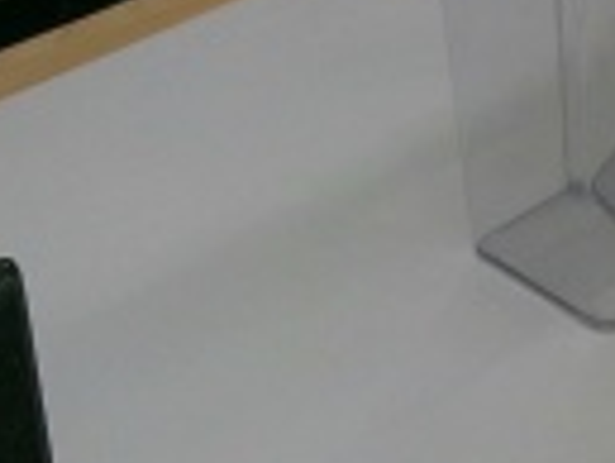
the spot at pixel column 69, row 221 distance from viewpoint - 14.8 in
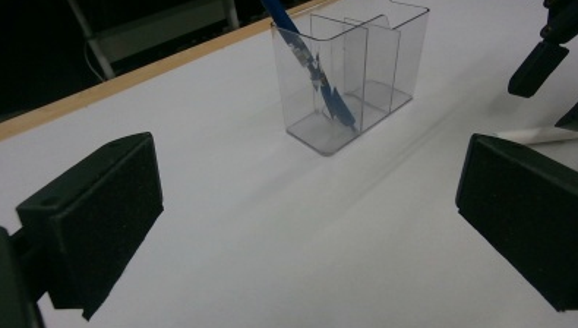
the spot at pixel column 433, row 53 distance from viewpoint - 15.5 in
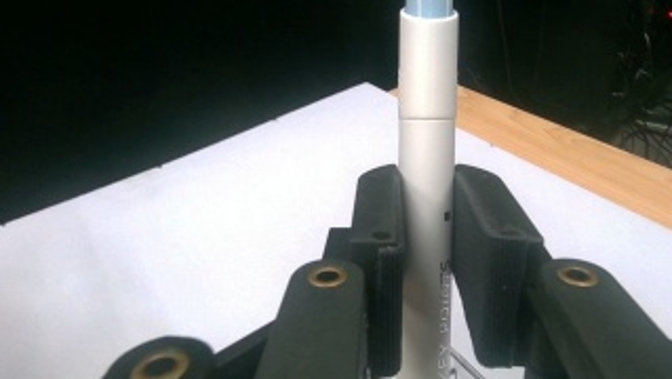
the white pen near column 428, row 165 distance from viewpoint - 3.3 in
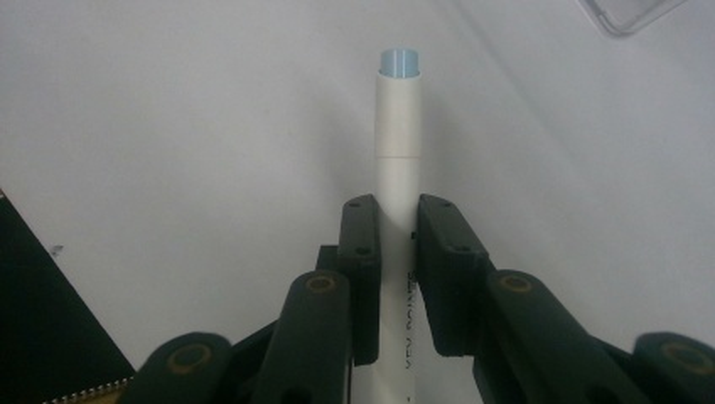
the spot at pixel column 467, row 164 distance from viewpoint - 5.5 in
